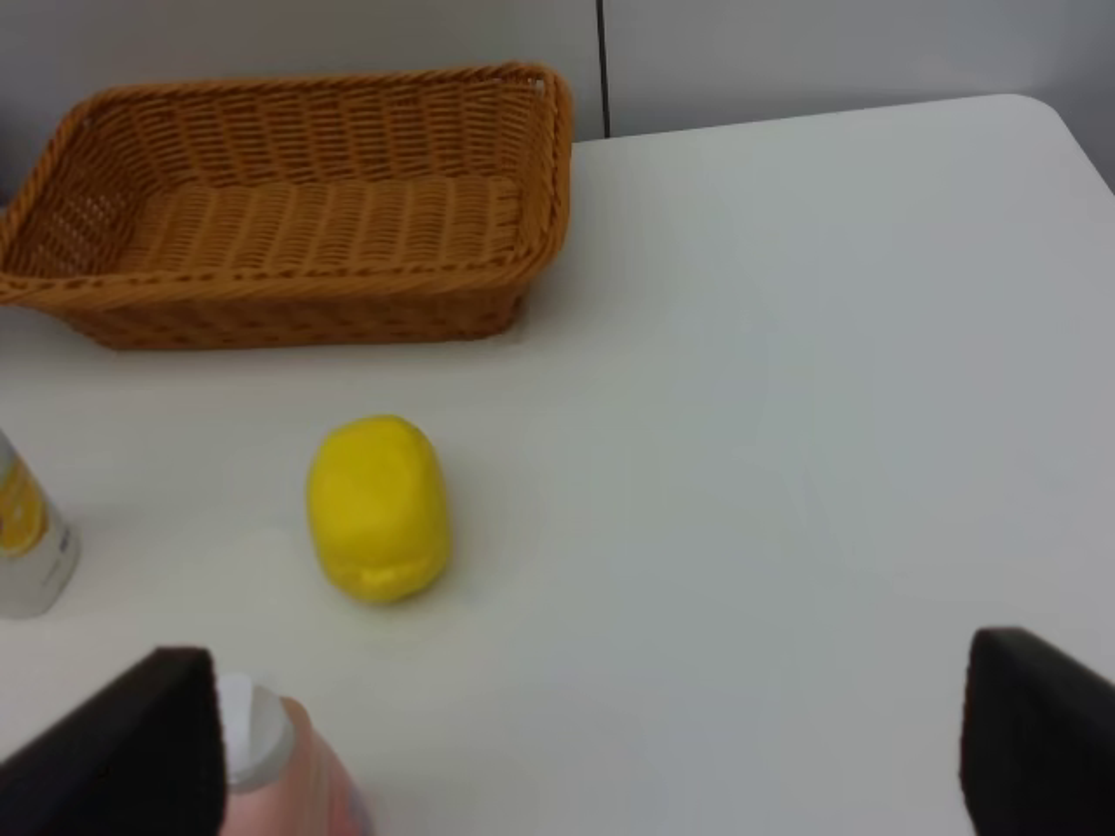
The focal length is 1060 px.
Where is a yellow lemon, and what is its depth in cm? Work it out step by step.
Location: (377, 509)
Endpoints: (362, 420), (392, 599)
Size in the image = sqrt((392 - 362)^2 + (599 - 420)^2) = 181 px
Physical size ≈ 7.4 cm
Distance = focal length * physical size / size in the image = 1060 * 7.4 / 181 = 43.3 cm
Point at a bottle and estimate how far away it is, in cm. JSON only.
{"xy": [291, 788], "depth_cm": 30.5}
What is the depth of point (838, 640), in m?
0.419
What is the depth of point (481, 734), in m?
0.405
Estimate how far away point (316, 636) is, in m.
0.439
